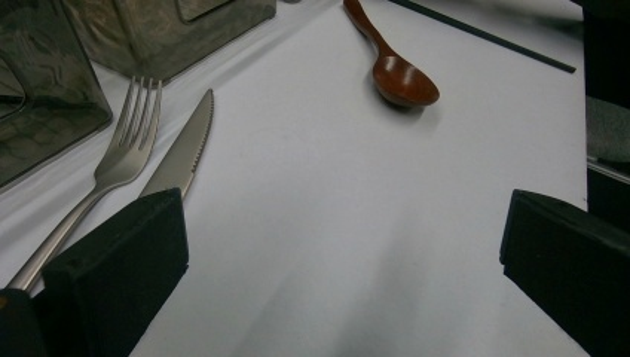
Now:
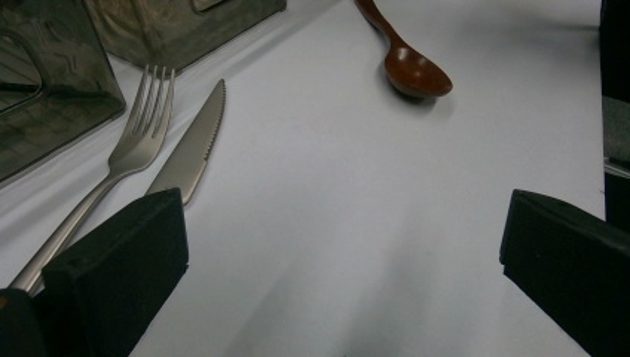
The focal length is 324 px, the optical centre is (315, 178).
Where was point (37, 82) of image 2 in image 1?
[22, 94]
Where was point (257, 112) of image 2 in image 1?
[246, 122]
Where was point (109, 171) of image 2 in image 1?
[95, 184]
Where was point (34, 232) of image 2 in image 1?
[18, 249]
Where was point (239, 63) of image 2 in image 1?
[228, 71]
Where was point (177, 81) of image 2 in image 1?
[164, 91]
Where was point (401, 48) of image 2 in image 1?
[390, 56]
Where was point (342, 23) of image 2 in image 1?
[331, 30]
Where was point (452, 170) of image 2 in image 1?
[439, 179]
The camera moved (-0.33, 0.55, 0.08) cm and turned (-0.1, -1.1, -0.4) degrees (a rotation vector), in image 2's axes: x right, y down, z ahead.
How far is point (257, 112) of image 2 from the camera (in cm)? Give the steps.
In image 1: (246, 122)
Lens distortion: small
Corrected for the turn = (246, 122) rotated by (0.1, 1.1, 0.4) degrees = (253, 121)
Parallax in y = 121 - 112 = 9 px, too small to triangulate
Depth by eye ≈ 20.4 cm
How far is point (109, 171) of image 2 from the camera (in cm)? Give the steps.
In image 1: (95, 184)
Lens distortion: small
Corrected for the turn = (95, 184) rotated by (0.1, 1.1, 0.4) degrees = (104, 182)
Parallax in y = 182 - 171 = 11 px
Pixels from centre = 182 - 178 = 4 px
Depth = (focal length * move down - pixels from centre * move ahead) / parallax = (324 * 0.55 - 4 * 0.08) / 11 = (178.2 - 0.32) / 11 = 177.88 / 11 = 16.2 cm
